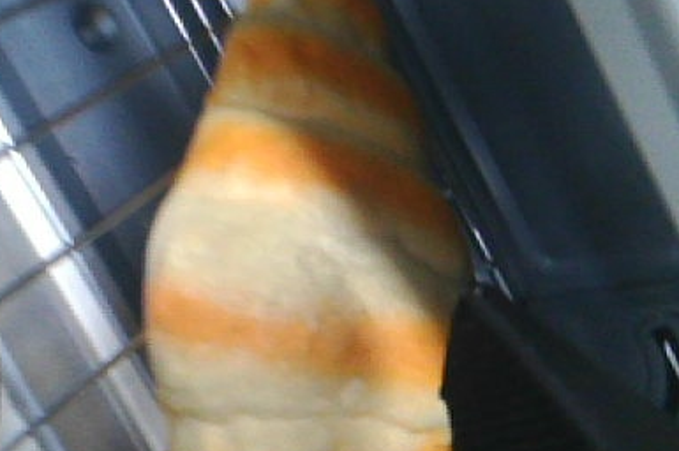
Question: With a tolerance of 30 mm, is the gripper pointed at the bread?
Answer: Yes.

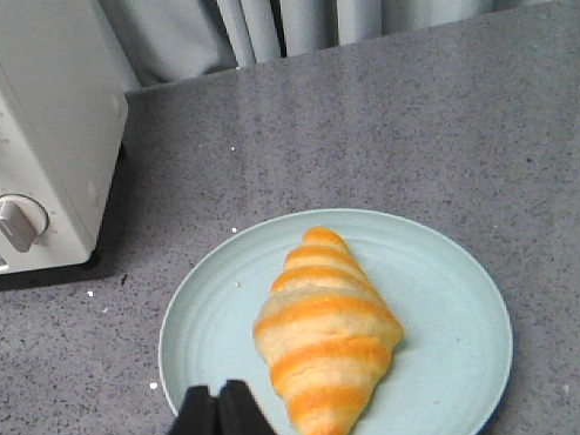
Question: With a tolerance of 50 mm, is the gripper pointed at the bread?
Answer: No.

